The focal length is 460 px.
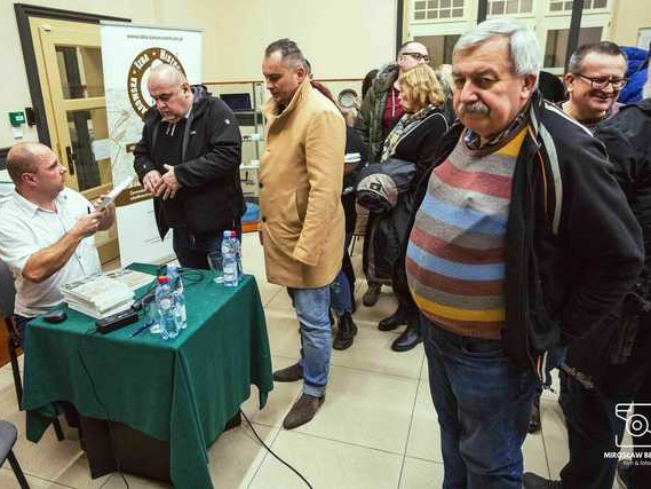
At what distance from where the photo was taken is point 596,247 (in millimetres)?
1026

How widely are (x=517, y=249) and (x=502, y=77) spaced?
0.38 m

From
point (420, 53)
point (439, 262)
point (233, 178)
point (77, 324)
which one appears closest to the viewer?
point (439, 262)

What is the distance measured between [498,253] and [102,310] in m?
1.30

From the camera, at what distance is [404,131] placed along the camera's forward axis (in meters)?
2.31

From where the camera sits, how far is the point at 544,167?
1.00 m

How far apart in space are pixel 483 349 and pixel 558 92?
2.30m

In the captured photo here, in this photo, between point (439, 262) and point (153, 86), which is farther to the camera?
point (153, 86)

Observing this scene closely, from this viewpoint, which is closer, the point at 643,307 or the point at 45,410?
the point at 643,307

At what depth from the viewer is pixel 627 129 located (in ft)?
4.08

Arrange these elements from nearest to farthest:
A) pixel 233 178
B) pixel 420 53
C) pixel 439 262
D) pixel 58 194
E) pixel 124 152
pixel 439 262
pixel 58 194
pixel 233 178
pixel 420 53
pixel 124 152

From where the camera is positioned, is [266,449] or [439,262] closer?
[439,262]

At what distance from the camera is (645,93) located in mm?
1335

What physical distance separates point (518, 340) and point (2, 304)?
2.06m

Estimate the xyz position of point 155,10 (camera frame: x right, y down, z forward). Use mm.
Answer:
(-1651, -2261, 4483)

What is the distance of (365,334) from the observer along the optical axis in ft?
9.52

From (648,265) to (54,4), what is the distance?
4065 millimetres

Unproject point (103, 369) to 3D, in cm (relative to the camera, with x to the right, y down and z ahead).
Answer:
(-76, 43, 159)

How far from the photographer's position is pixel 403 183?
234 centimetres

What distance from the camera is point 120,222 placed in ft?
11.9

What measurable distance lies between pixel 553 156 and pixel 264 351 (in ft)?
4.71

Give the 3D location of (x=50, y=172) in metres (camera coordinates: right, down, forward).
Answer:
(-1.09, -0.28, 1.83)

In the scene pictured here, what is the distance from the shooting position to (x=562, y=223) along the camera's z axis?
1051mm
